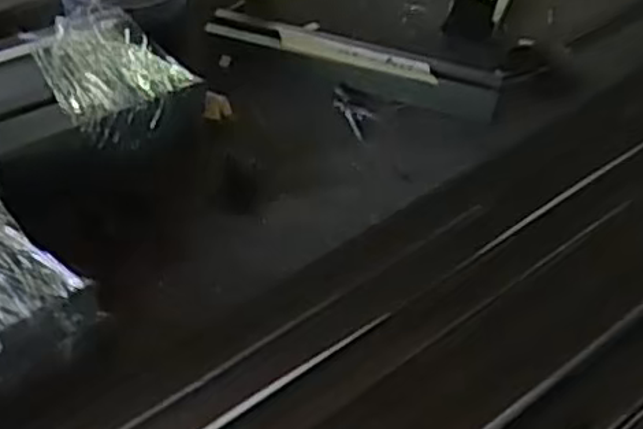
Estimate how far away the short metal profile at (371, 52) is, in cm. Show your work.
Opposite edges: (211, 19), (500, 85)
Real span ≈ 24.6 cm
Span in pixels = √((500 - 211)² + (85 - 19)²) = 296 px
Focal length ≈ 830 px
Distance from the camera = focal length · real span / span in pixels = 830 · 24.6 / 296 = 69.0 cm
